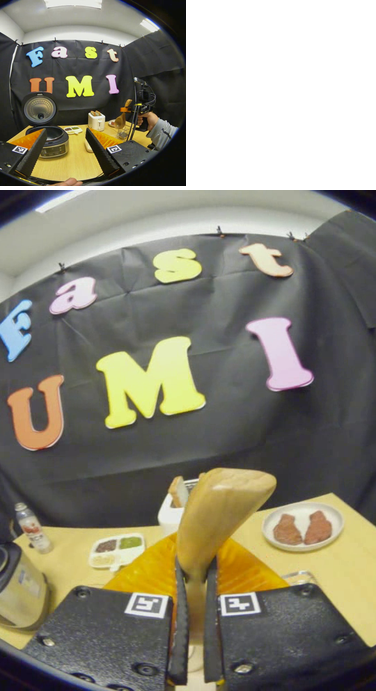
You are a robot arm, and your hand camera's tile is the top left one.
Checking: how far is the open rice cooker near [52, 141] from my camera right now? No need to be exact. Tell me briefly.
The open rice cooker near [52, 141] is at a depth of 25 centimetres.
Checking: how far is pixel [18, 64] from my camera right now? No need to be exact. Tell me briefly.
Pixel [18, 64] is at a depth of 67 centimetres.
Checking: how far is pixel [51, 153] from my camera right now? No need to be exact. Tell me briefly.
Pixel [51, 153] is at a depth of 22 centimetres.
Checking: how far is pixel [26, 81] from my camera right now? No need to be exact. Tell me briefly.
Pixel [26, 81] is at a depth of 72 centimetres.
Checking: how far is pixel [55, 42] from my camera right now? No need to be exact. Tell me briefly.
Pixel [55, 42] is at a depth of 89 centimetres.
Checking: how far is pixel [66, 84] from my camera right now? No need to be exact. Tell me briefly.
Pixel [66, 84] is at a depth of 90 centimetres.
